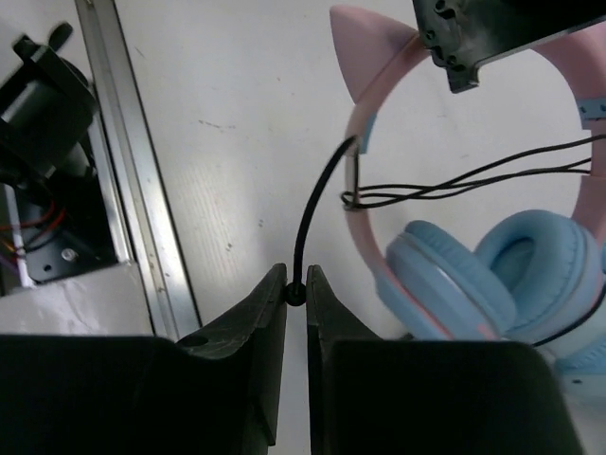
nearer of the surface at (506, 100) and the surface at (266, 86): the surface at (266, 86)
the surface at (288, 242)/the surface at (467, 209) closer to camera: the surface at (288, 242)
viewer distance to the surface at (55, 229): 0.332 m
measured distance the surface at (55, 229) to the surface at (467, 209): 0.452 m
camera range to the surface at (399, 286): 0.215 m
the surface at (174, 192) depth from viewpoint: 0.379 m
